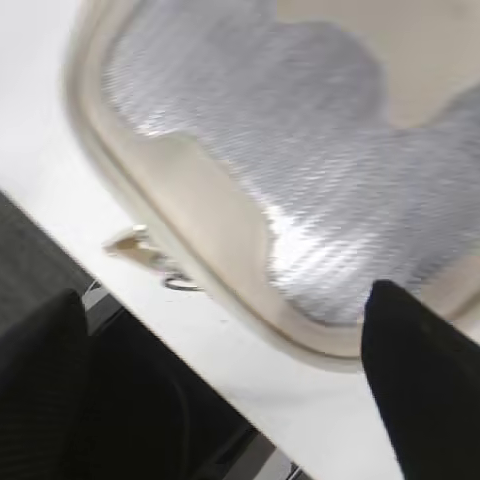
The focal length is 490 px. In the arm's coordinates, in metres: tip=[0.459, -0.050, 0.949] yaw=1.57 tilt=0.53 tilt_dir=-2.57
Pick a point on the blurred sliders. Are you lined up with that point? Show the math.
Blurred sliders: pixel (144, 255)
Going straight down, the gripper lands at: (307, 269)
Offset right in the image ≈ -0.102 m
Offset up in the image ≈ 0.006 m
Image right, in the arm's axes = (cos(yaw), sin(yaw)) = (cos(1.57), sin(1.57)) = (0.001, 1.000)
Image up, in the arm's axes = (-sin(yaw), cos(yaw)) = (-1.000, 0.001)
Move = offset right * image right + offset up * image up = -0.102 * (0.001, 1.000) + 0.006 * (-1.000, 0.001) = (-0.006, -0.102) m
Goal = tip + move = (0.459, -0.050) + (-0.006, -0.102) = (0.453, -0.152) m
Length of the move = sqrt((-0.006)^2 + (-0.102)^2) = 0.102 m
Lined up (within 0.02 m)? 0.102 >= 0.02, so no
